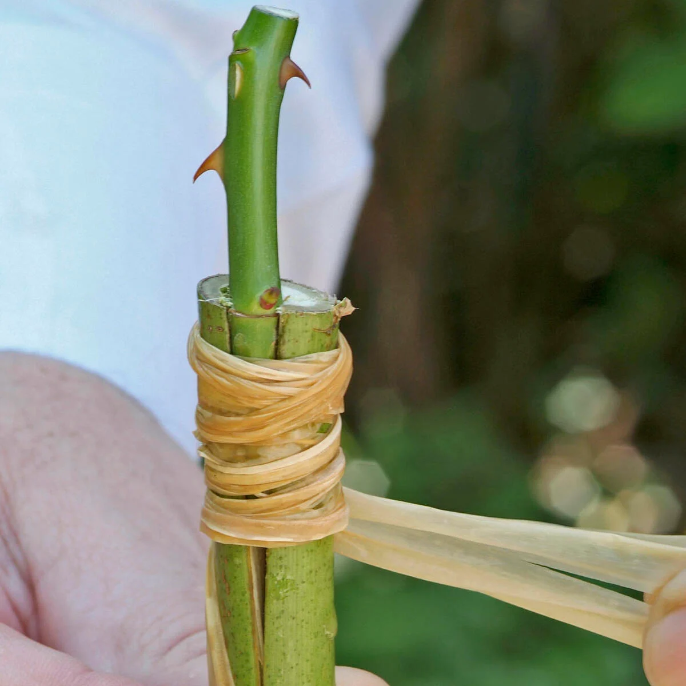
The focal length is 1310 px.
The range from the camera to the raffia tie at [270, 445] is 19.1cm.
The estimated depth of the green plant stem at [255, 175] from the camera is 17.6cm.
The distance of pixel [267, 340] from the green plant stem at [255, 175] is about 2.4cm.
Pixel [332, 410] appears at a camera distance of 19.3cm.
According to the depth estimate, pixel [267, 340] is 18.5cm from the camera.
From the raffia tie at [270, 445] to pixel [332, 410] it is 1.1cm.
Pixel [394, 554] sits 21.5cm from the camera.
